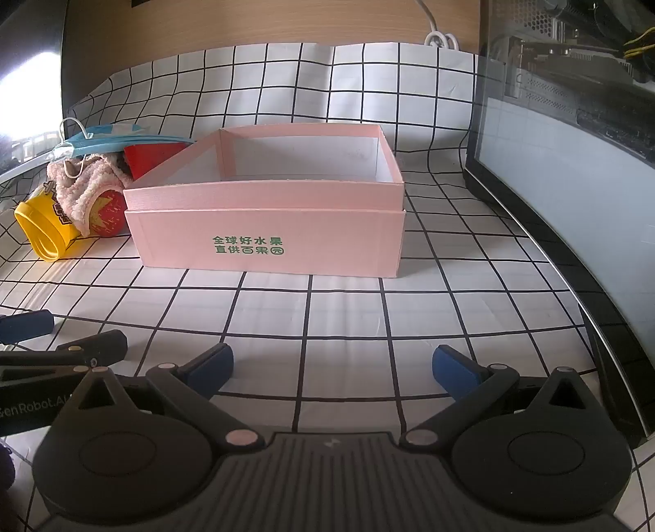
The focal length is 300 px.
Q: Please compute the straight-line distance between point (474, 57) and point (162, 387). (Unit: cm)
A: approx. 42.1 cm
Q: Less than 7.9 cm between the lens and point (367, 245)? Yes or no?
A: no
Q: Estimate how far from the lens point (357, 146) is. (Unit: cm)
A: approx. 32.9 cm
